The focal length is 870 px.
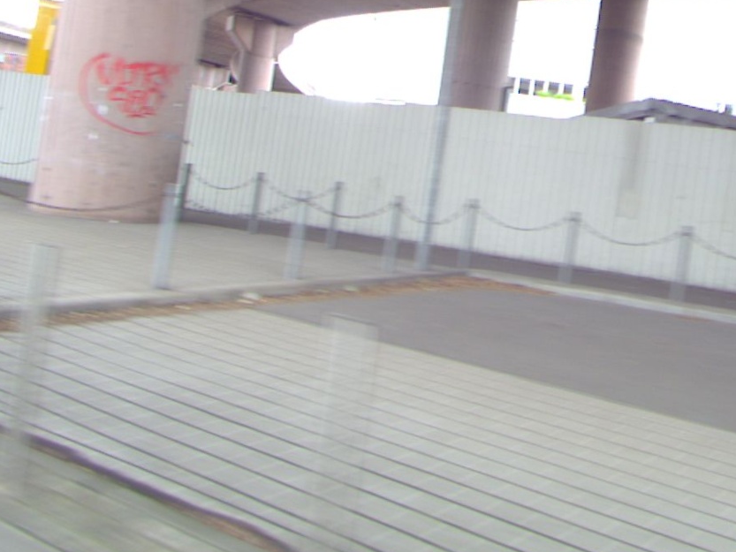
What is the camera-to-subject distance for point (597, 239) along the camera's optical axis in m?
14.4

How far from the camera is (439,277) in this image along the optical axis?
11.0m

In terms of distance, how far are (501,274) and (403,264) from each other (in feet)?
4.73

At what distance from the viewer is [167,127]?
13914 mm

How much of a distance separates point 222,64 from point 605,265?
236 ft

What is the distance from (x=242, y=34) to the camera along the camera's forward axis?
54.4 m

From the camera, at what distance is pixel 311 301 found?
29.6ft

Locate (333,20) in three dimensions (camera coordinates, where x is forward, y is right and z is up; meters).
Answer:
(50.75, -1.86, 14.12)

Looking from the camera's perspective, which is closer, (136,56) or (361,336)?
(361,336)

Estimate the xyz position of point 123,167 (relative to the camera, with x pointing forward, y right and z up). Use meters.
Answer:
(13.63, -3.46, 1.55)

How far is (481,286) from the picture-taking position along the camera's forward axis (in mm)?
11075

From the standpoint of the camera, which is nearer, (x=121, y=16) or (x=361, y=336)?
(x=361, y=336)

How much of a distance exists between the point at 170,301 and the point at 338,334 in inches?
58.6

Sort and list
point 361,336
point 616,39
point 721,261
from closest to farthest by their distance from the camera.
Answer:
1. point 361,336
2. point 721,261
3. point 616,39

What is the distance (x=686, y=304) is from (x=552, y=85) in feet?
182

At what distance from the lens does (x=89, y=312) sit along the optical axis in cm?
741

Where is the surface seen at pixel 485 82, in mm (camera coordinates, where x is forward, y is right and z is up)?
(23528, 3196, 5087)

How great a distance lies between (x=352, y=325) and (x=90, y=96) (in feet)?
23.8

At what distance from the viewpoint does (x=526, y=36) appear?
70174 millimetres

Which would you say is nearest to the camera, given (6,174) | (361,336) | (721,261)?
(361,336)

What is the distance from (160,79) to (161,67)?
172mm

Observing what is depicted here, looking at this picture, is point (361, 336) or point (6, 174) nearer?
point (361, 336)

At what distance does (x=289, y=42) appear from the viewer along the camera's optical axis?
5551 centimetres
